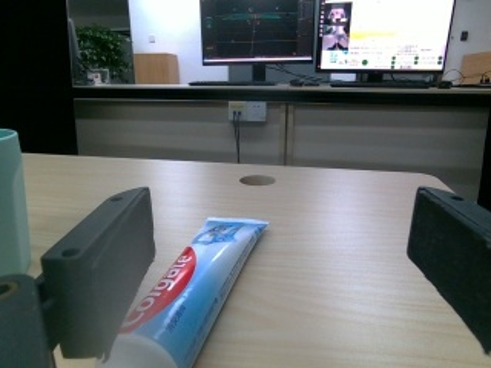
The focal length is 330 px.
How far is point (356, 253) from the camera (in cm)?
27.0
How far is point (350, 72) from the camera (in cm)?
167.4
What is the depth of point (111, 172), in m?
0.493
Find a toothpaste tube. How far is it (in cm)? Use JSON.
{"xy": [192, 279], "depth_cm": 18.1}
